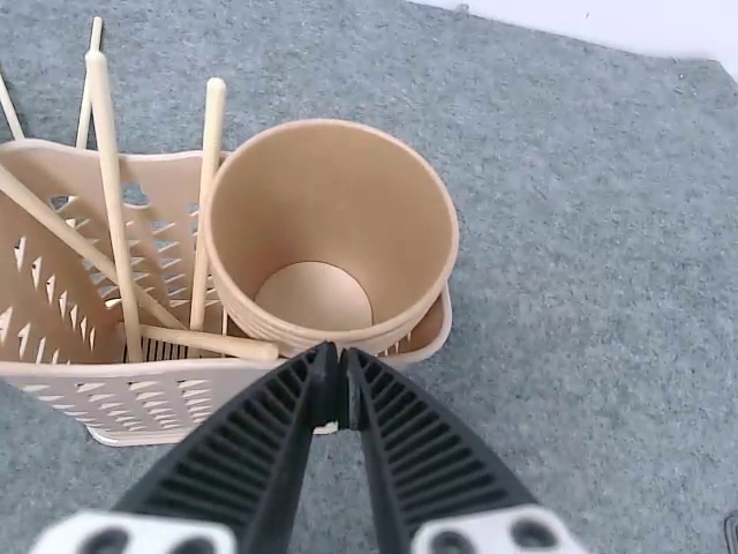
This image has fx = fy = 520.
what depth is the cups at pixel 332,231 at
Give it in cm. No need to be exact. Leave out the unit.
21

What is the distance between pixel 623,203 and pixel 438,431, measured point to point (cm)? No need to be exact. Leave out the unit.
39

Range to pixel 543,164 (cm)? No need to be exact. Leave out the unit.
43

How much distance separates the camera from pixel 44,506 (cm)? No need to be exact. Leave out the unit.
26

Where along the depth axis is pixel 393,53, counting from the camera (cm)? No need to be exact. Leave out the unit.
45

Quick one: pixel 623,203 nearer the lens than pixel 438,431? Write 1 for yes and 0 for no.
0

